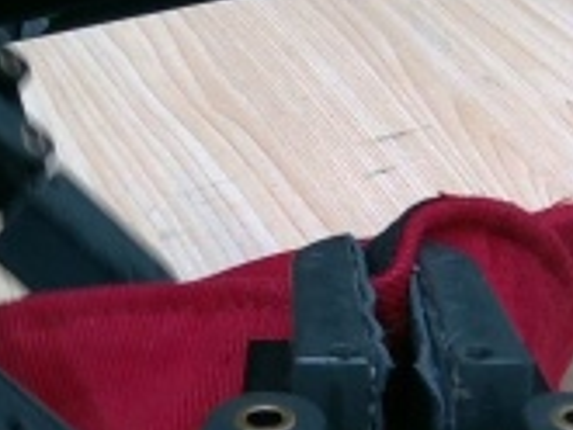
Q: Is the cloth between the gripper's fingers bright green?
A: No, the cloth is red.
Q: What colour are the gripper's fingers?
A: The gripper's fingers are a dark, bluish black.
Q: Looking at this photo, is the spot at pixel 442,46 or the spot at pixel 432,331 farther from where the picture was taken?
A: The spot at pixel 442,46.
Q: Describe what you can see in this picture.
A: A dark gripper is at the bottom of the view, with its two fingers at a piece of red fabric that is bunched up around them. Behind the fabric is a pale surface with a wood grain pattern. Another dark object with an angled edge sits at the left.
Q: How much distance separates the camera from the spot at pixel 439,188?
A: About 12.9 inches.
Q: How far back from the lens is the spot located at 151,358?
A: About 4.4 inches.
